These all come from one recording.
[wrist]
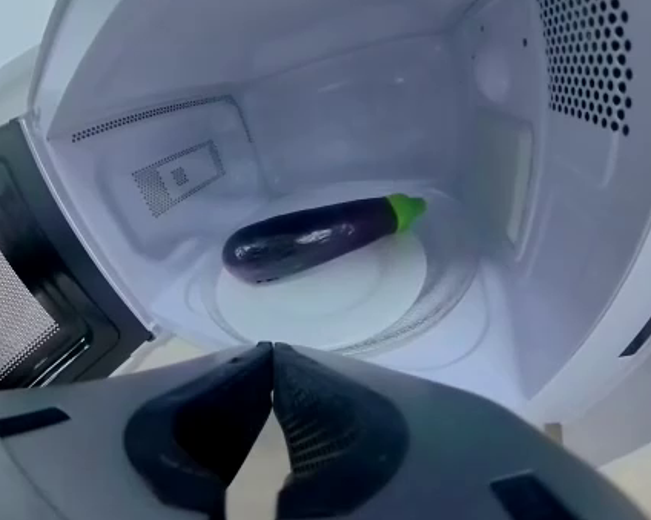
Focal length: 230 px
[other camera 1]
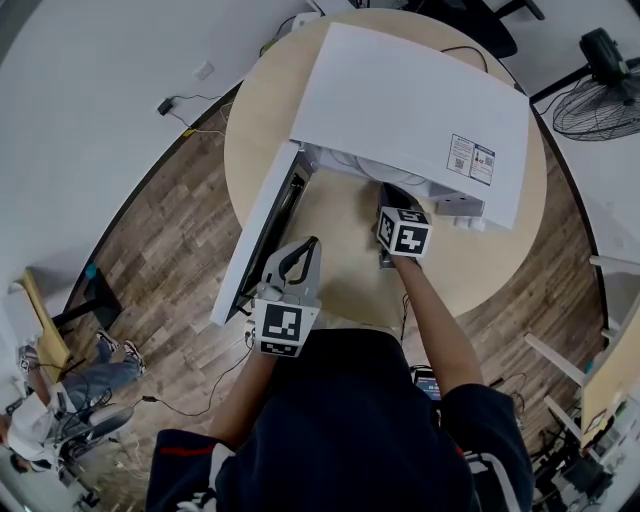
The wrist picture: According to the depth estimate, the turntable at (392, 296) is 17.6 cm from the camera.
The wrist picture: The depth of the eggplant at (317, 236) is 15.6 cm.
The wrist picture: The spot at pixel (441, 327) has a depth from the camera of 14.8 cm.
